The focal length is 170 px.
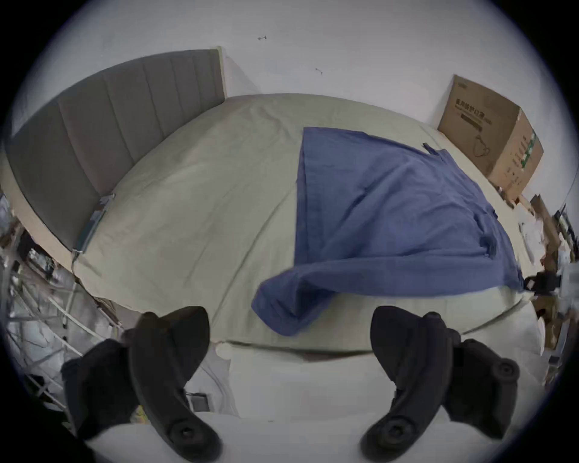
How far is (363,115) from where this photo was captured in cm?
58.3

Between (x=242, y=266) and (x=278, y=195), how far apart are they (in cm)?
12.0

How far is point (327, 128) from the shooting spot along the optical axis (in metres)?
0.423

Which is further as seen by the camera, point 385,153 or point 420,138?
point 420,138

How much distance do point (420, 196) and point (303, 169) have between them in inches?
9.05

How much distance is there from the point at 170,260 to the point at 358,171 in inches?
13.25

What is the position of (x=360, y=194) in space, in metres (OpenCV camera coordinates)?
(0.113, -0.060, 0.255)

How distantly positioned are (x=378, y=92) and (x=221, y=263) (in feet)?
4.045

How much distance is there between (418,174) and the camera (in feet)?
1.000

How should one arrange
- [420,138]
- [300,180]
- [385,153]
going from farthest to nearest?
1. [420,138]
2. [385,153]
3. [300,180]

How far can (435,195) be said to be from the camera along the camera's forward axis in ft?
0.866

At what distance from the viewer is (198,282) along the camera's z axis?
16.9cm

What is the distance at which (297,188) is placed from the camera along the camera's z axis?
25.9 centimetres

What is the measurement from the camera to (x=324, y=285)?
0.513ft

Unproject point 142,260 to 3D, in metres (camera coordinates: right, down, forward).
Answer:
(-0.201, 0.039, 0.176)

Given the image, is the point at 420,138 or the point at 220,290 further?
the point at 420,138

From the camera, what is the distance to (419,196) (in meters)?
0.259

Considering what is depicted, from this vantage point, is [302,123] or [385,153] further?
[302,123]

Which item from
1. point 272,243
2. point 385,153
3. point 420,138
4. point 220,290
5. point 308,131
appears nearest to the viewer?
point 220,290

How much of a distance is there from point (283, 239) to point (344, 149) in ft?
0.894

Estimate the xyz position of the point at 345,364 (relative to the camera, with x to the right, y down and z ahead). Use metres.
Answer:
(0.054, 0.128, 0.129)

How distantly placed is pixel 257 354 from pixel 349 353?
0.293 feet

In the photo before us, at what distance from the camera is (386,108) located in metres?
0.804
